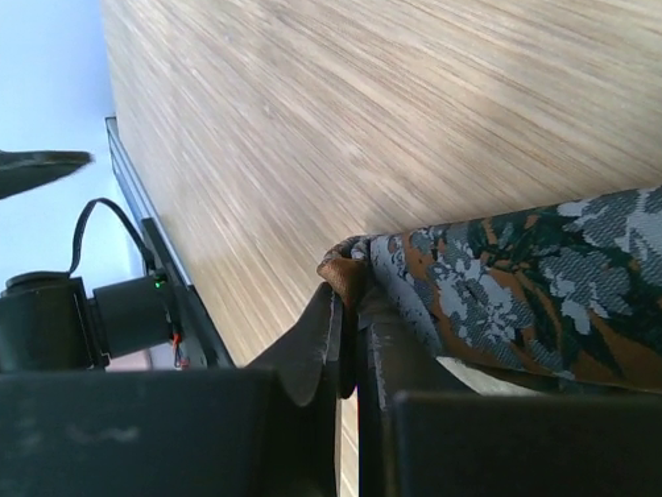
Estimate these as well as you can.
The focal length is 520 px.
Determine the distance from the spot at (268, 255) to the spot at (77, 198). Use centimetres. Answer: approx 54 cm
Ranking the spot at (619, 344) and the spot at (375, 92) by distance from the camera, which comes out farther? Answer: It's the spot at (375, 92).
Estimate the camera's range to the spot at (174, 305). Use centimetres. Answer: Close to 44 cm.
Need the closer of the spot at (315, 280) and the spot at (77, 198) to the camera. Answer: The spot at (315, 280) is in front.
